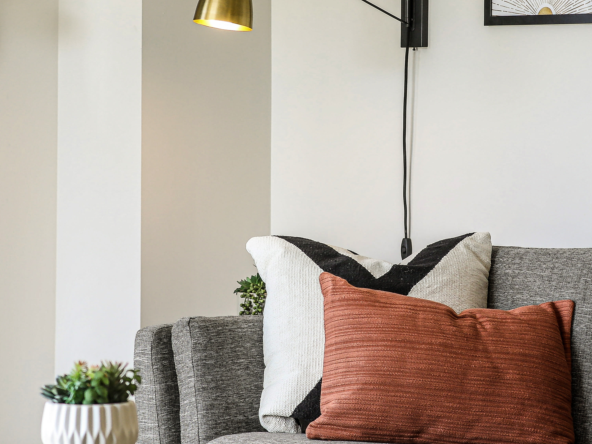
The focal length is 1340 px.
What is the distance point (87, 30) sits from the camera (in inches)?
155

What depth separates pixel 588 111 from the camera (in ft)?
11.3

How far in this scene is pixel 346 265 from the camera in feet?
10.5

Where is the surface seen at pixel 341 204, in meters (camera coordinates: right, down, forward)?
(0.13, -0.05, 3.95)

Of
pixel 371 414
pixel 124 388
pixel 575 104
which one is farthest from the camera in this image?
pixel 575 104

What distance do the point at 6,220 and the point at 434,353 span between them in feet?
5.06

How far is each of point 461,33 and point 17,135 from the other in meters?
1.31

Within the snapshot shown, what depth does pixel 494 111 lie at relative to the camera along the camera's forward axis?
3.63m

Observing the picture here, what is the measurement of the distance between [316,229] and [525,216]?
71 centimetres

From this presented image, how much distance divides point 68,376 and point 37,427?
198cm

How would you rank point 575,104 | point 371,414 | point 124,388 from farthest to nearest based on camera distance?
point 575,104
point 371,414
point 124,388

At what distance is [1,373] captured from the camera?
3919 millimetres

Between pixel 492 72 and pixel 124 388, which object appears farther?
pixel 492 72

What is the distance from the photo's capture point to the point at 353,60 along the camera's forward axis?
392 cm

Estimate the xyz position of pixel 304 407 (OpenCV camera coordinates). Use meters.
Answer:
(0.02, 0.41, 3.01)

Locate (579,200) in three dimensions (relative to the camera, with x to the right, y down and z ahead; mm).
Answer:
(742, -55, 3469)

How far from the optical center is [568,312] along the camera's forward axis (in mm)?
3042

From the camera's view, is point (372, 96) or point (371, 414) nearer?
point (371, 414)

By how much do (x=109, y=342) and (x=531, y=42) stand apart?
1461mm

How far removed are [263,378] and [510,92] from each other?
1067 mm

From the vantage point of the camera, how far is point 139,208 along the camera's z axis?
3804 millimetres

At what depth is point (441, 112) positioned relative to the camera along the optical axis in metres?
3.74

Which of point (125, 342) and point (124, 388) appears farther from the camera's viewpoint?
point (125, 342)
